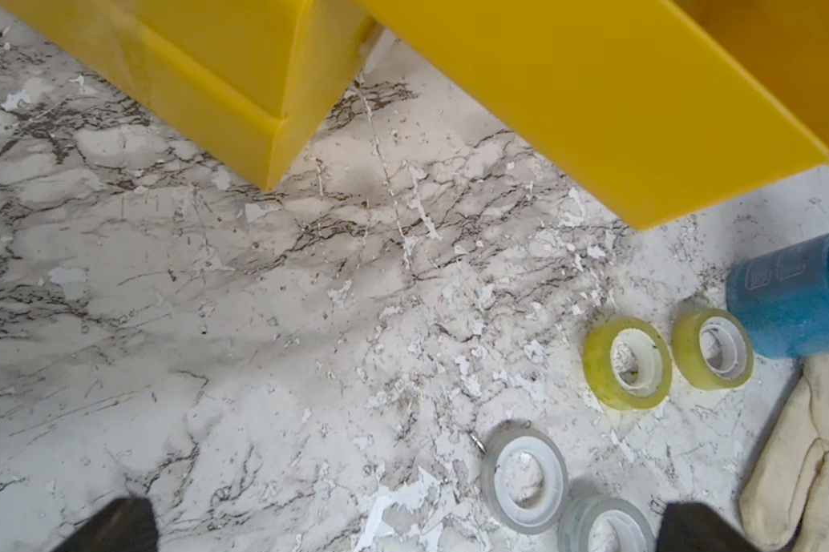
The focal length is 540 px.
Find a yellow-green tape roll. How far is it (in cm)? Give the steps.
Position in the image: (625, 343)
Opposite edges: (584, 364), (673, 364)
Size in the image = 673 - 584 = 89 px
Real size ~ 5.2 cm
Depth = focal length * real size / size in the image = 540 * 5.2 / 89 = 31.6 cm
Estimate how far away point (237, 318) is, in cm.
26.4
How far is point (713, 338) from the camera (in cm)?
34.7
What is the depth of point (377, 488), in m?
0.260
